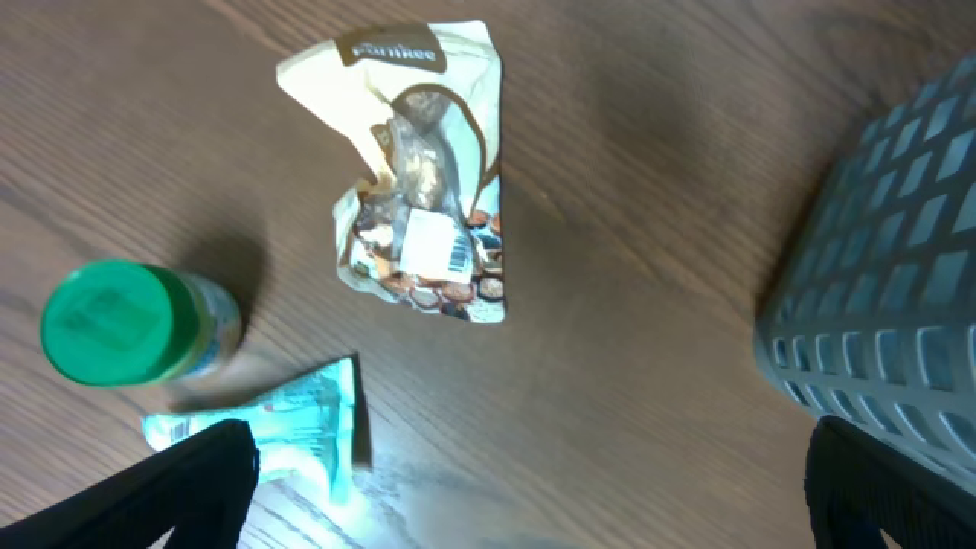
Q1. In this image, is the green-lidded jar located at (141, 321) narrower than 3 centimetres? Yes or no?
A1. no

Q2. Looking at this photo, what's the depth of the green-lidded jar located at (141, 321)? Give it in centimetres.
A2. I'd estimate 25.0 centimetres.

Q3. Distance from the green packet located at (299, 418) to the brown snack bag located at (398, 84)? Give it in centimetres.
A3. Straight line: 21.2 centimetres.

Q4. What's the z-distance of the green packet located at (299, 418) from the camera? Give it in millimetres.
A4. Estimated at 290 millimetres.

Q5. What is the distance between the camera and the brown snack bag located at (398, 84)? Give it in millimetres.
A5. 310 millimetres or so.

